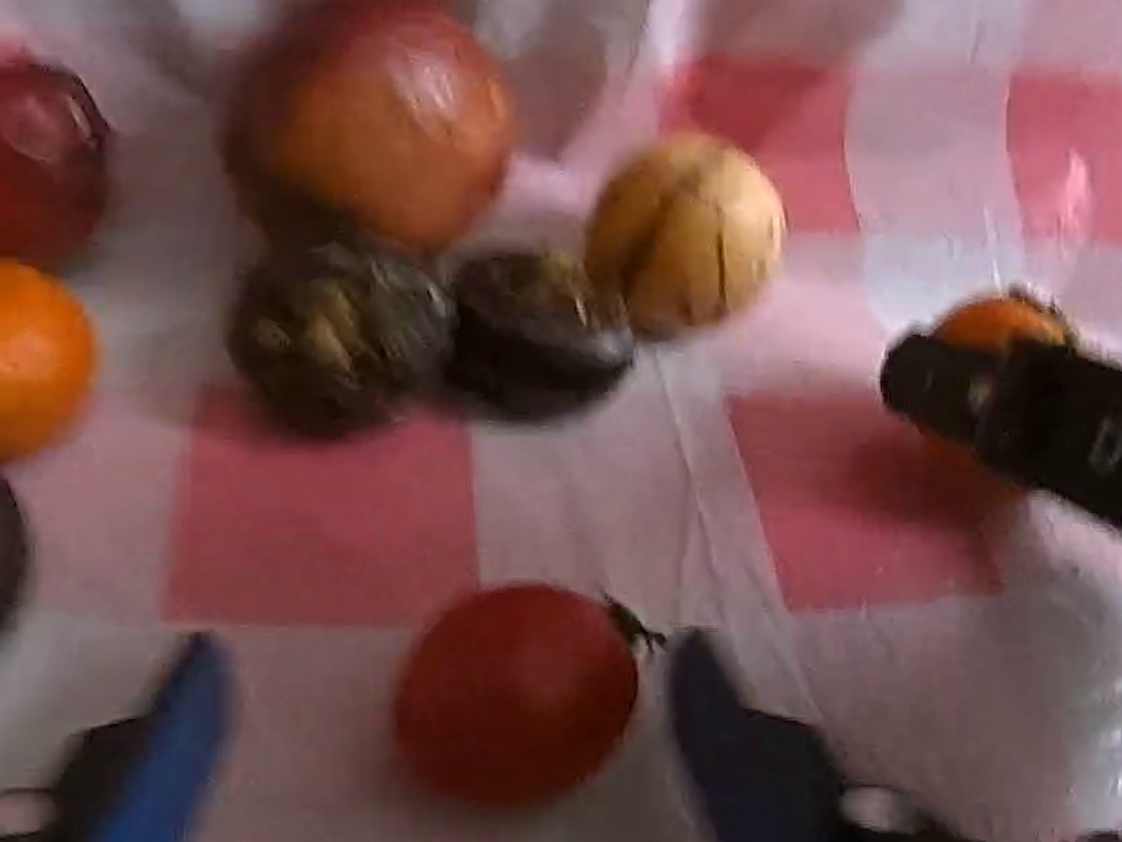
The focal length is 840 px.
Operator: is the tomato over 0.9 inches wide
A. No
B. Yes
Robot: B. Yes
